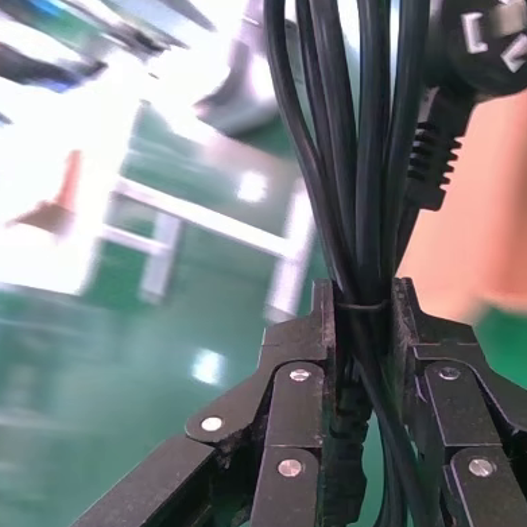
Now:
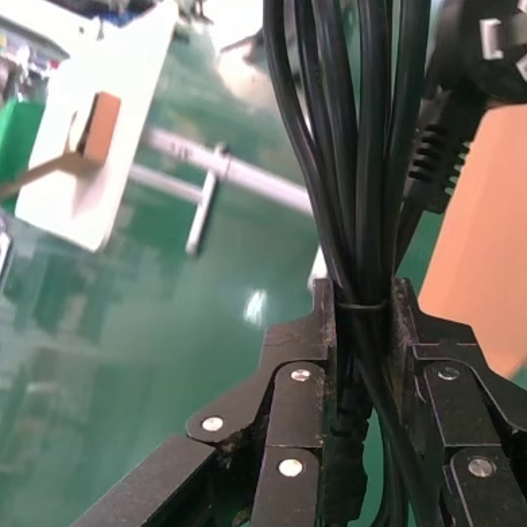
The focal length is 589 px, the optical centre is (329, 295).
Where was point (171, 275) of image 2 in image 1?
[126, 338]
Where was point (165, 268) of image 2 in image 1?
[119, 331]
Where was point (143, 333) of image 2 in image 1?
[102, 395]
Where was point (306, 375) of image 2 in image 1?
on the gripper
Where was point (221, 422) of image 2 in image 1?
on the gripper
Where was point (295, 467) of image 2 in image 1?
on the gripper
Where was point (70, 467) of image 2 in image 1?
out of view
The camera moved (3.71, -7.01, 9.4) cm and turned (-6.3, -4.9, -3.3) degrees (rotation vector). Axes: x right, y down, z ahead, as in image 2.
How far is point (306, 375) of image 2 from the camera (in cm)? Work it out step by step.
Same point in image 1: it moves with the camera, so can't triangulate
Depth ≈ 12.1 cm
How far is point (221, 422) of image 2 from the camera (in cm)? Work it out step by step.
Same point in image 1: it moves with the camera, so can't triangulate
Depth ≈ 10.9 cm
